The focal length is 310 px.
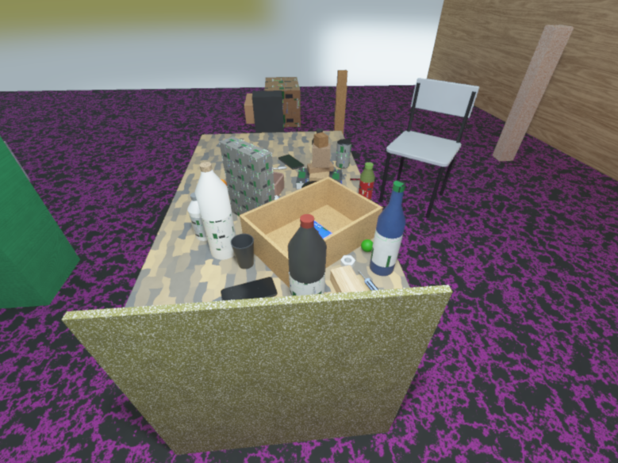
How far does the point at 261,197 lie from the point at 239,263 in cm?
22.3

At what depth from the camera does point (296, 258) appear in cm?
67.0

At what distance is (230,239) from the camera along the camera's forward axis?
95.7cm

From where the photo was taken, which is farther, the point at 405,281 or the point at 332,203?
the point at 332,203

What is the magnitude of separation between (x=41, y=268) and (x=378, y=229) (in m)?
1.820

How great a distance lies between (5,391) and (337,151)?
1.798 meters

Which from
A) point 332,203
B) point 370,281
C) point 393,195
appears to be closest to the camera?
point 393,195

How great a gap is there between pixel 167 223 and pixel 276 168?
542 mm

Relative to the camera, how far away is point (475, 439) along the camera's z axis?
122.2 cm

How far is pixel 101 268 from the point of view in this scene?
192.5cm

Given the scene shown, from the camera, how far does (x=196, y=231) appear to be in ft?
3.412

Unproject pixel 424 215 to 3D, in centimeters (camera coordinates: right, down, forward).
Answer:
(88.0, -12.5, 236.3)

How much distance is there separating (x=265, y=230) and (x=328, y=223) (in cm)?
23.2

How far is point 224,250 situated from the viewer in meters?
0.969

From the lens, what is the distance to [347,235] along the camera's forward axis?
0.952 m

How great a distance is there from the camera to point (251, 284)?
90.2 centimetres

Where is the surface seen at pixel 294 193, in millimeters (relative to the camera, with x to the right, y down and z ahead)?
(-49, -131, 1072)

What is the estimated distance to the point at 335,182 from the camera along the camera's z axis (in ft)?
3.704

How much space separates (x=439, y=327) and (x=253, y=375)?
113.1 cm

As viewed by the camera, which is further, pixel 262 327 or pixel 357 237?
pixel 357 237

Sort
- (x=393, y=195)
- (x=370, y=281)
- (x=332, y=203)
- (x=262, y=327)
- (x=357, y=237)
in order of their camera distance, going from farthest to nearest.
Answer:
(x=332, y=203), (x=357, y=237), (x=370, y=281), (x=393, y=195), (x=262, y=327)

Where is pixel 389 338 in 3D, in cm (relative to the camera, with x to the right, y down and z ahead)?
(20.6, 27.4, 79.1)

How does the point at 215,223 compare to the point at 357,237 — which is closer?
the point at 215,223
